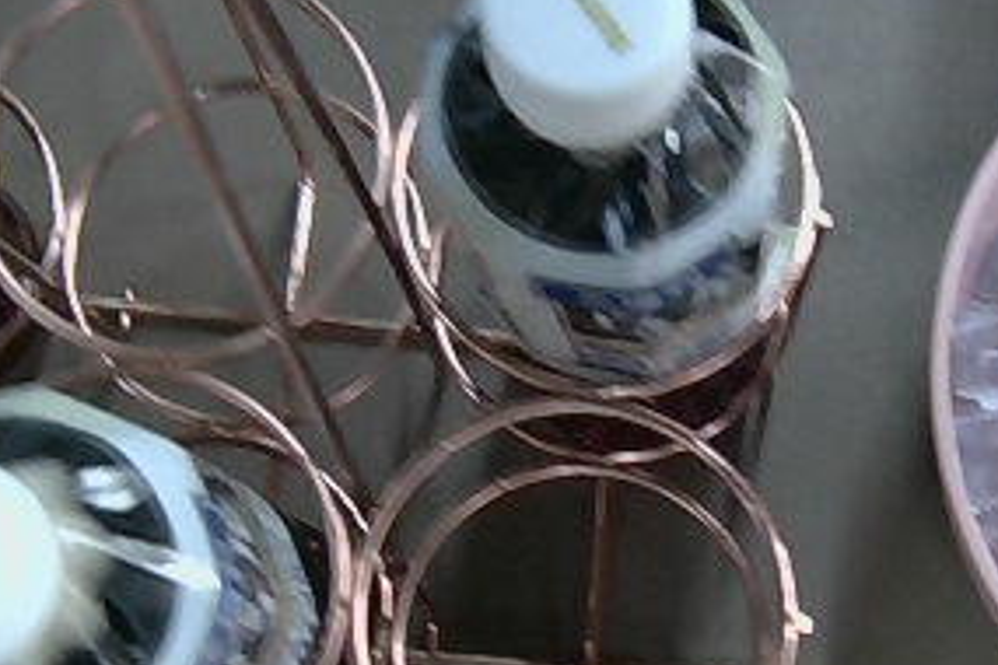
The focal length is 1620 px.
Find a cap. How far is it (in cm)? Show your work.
Pixel: (583, 8)
Edges: (481, 24), (691, 24)
Apparent span = 691 - 481 = 210 px
True span ≈ 3.0 cm
Distance = focal length × true span / apparent span = 1620 × 3.0 / 210 = 23.1 cm
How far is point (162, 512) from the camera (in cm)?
25.2
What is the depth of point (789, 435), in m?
0.441
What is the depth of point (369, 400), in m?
0.440
